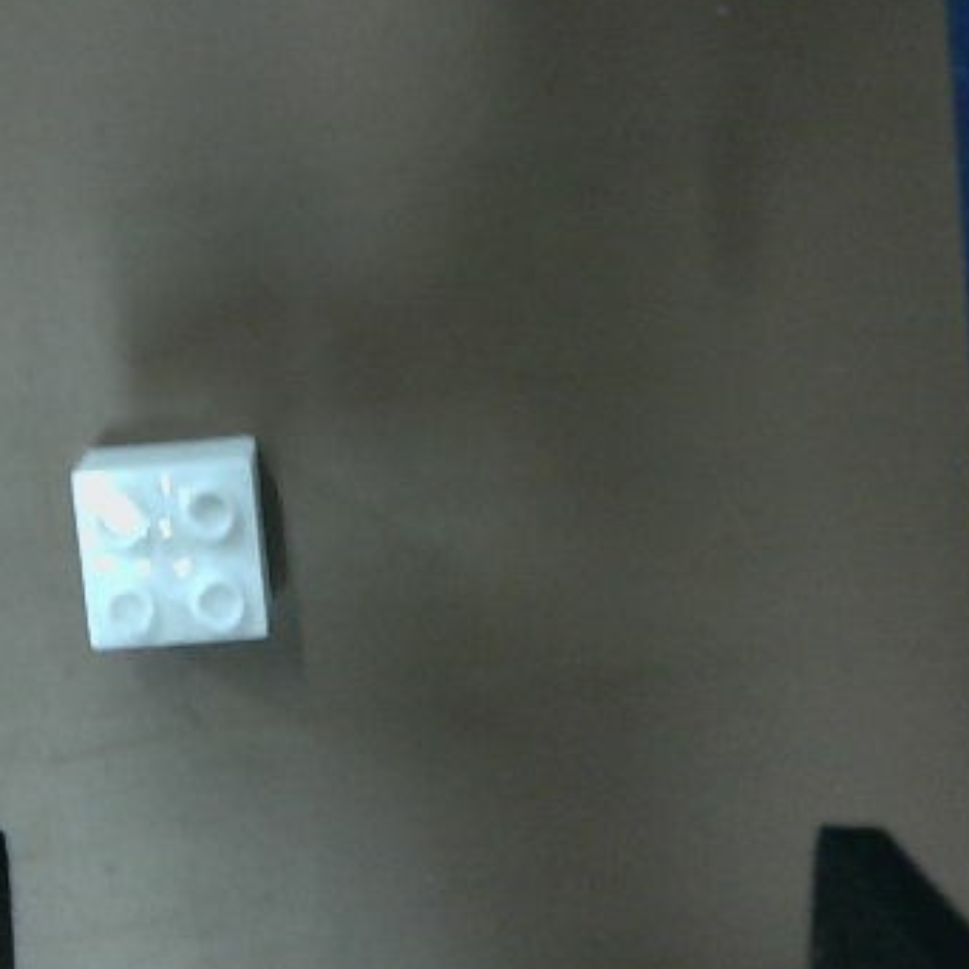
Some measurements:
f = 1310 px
**Question:** How much jaw opening does the block require? (Unit: cm)
**Answer:** 3.2

